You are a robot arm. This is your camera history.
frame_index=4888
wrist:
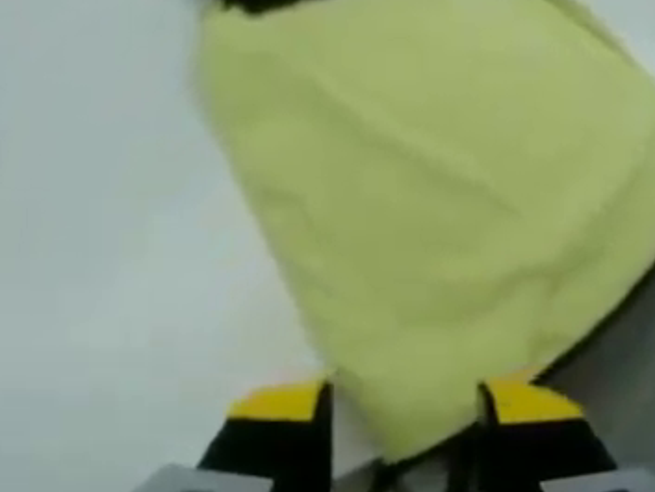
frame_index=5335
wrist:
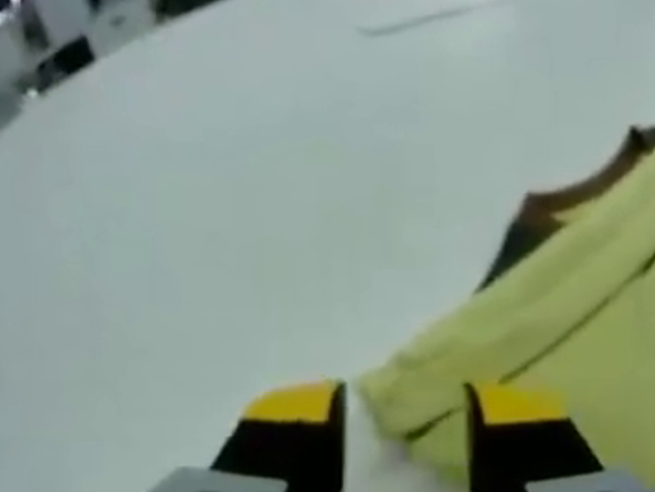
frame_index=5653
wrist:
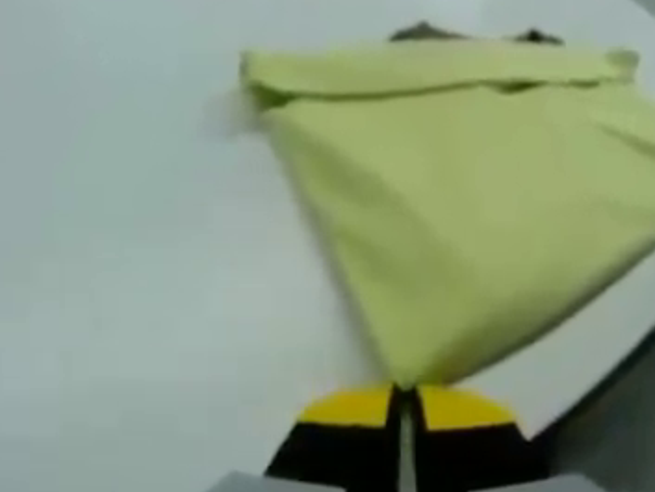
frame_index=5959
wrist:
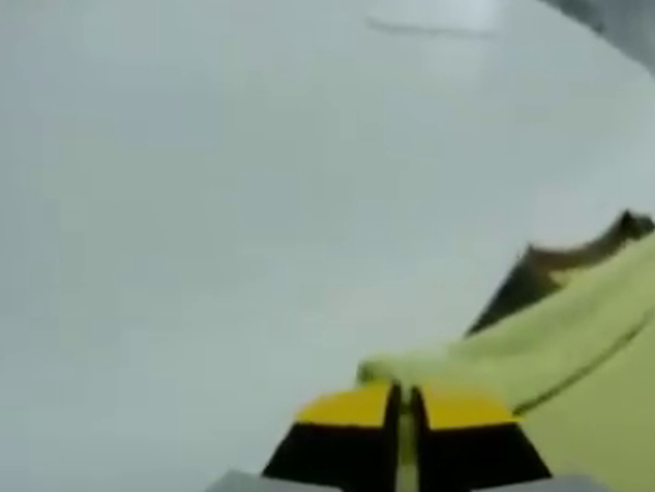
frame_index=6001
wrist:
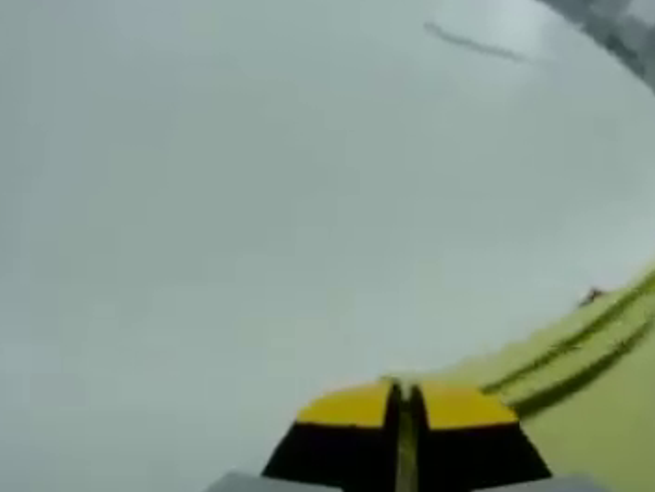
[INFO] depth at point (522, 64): 43.0 cm.
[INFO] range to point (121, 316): 13.6 cm.
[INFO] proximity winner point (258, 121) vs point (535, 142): Point (258, 121).
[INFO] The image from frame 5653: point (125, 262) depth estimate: 13.8 cm.
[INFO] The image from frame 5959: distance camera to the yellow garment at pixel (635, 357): 16.7 cm.
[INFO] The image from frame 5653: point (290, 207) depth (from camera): 16.0 cm.
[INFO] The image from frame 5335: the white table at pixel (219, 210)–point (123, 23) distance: 211.8 cm.
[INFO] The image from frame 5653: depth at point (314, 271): 14.6 cm.
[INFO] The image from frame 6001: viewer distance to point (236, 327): 14.6 cm.
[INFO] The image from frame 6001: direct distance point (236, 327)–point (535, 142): 28.3 cm.
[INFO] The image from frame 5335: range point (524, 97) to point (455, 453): 28.4 cm.
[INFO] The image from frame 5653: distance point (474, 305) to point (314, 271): 5.9 cm.
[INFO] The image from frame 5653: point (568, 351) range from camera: 13.8 cm.
